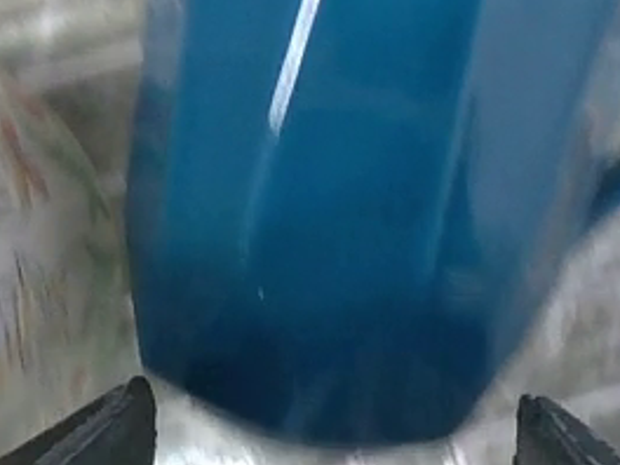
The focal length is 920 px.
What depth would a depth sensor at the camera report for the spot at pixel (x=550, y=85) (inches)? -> 5.3
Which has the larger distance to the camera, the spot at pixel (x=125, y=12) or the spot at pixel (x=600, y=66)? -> spot at pixel (x=125, y=12)
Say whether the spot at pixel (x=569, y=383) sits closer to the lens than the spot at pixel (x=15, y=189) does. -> nope
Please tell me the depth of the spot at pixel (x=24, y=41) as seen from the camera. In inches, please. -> 9.8
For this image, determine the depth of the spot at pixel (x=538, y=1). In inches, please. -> 5.1
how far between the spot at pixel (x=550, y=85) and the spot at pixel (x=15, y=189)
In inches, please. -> 3.3
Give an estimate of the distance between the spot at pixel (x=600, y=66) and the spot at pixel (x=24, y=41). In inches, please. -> 6.5
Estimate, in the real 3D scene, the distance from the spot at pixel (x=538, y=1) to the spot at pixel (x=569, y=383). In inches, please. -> 5.9
